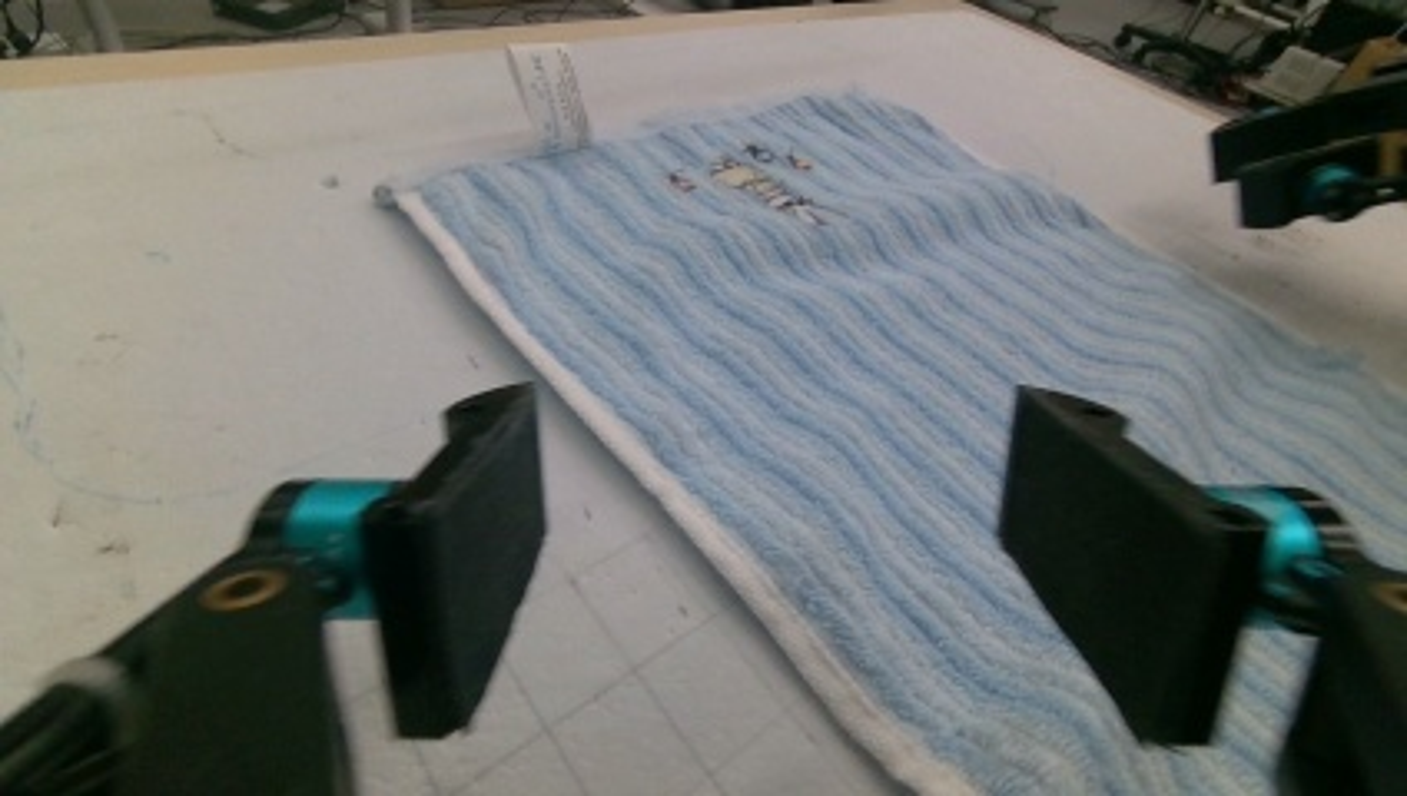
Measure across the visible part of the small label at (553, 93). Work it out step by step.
Physical size ≈ 2.2 cm
Edges: (526, 103), (580, 85)
Apparent size = √((580 - 526)² + (103 - 85)²) = 57 px
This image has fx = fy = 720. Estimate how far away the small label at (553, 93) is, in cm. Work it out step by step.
Distance = focal length × physical size / apparent size = 720 × 2.2 / 57 = 27.8 cm
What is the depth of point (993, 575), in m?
0.17
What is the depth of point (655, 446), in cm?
18.4
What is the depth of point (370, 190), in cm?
24.3
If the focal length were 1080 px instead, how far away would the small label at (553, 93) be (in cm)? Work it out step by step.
Distance = focal length × physical size / apparent size = 1080 × 2.2 / 57 = 41.7 cm
